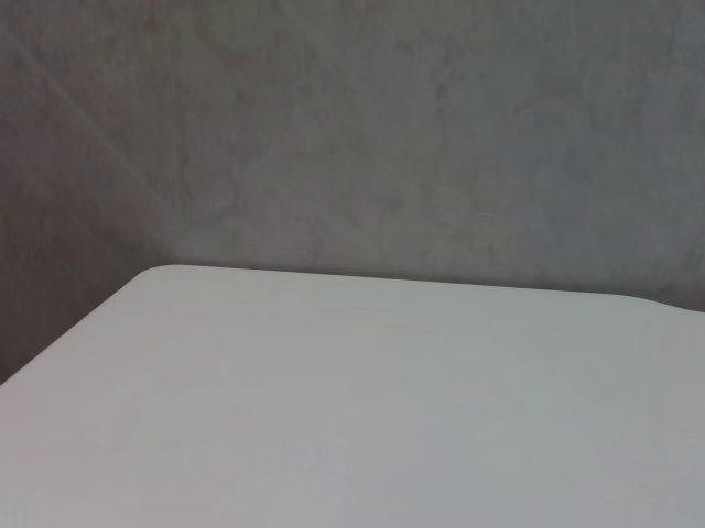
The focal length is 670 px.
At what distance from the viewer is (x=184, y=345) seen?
0.401 metres

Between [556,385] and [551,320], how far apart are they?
0.088 meters

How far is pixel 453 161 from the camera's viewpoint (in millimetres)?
482

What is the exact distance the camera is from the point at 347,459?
0.300 meters

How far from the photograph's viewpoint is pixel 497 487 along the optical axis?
0.284m

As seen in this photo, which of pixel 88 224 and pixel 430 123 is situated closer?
pixel 430 123

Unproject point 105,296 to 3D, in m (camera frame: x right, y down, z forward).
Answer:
(-0.203, 0.025, 0.570)

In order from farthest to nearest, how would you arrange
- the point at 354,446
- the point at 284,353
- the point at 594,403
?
the point at 284,353 > the point at 594,403 > the point at 354,446

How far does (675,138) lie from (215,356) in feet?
1.090

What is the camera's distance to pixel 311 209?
20.19 inches

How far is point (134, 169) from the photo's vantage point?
0.526 metres

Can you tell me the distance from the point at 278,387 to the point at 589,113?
280 millimetres

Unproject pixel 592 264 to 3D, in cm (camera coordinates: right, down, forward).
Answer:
(17.9, -0.2, 49.0)

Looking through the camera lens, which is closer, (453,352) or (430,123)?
(453,352)

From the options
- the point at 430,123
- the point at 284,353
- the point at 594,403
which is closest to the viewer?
the point at 594,403

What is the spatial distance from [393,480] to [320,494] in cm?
3.3

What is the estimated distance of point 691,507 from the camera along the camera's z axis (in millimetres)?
275

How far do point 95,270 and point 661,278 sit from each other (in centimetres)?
44.1

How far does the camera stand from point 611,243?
0.482 m

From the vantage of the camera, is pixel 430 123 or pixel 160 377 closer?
pixel 160 377

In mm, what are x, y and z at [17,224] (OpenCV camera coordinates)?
(-271, -35, 561)

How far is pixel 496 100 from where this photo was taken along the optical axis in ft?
1.522

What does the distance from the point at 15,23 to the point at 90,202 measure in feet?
0.463
